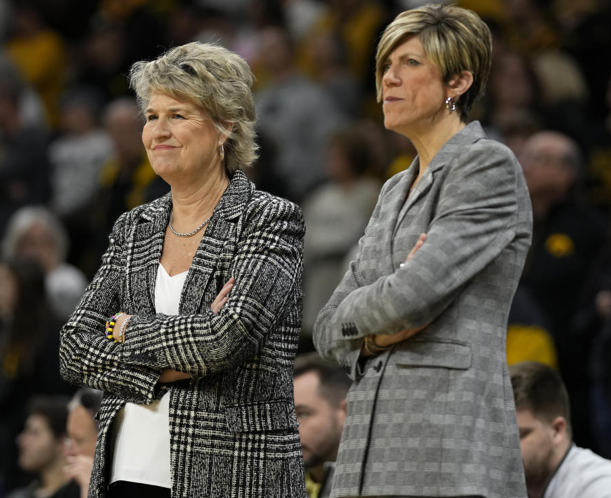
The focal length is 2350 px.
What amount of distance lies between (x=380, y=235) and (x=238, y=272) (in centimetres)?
42

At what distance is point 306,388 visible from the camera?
28.5 feet

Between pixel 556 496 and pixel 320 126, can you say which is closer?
pixel 556 496

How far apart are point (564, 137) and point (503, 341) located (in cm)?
752

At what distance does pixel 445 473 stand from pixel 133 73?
2014 mm

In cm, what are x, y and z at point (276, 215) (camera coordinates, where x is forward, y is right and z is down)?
(618, -8, -9)

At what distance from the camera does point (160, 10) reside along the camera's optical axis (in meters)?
21.6

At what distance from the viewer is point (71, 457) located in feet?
28.2

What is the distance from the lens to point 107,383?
6030 mm

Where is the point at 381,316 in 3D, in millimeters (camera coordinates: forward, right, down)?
(5329, 172, 152)

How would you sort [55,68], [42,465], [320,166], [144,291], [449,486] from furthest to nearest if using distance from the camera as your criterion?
[55,68] → [320,166] → [42,465] → [144,291] → [449,486]

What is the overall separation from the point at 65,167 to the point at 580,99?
4.78m

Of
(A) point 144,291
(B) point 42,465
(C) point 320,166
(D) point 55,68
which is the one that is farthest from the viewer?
(D) point 55,68

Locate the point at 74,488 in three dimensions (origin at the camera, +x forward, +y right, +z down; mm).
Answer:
(8802, -864, 897)

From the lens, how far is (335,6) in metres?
18.8

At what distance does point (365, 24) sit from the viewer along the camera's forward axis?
18.2m

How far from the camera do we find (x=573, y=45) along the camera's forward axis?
15897 millimetres

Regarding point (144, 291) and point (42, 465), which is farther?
point (42, 465)

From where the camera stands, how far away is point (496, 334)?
5.42 meters

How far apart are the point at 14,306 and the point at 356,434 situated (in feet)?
25.7

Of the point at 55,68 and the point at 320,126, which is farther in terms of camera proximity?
the point at 55,68

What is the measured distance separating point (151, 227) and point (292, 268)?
538 mm

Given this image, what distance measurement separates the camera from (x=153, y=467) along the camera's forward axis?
589 cm
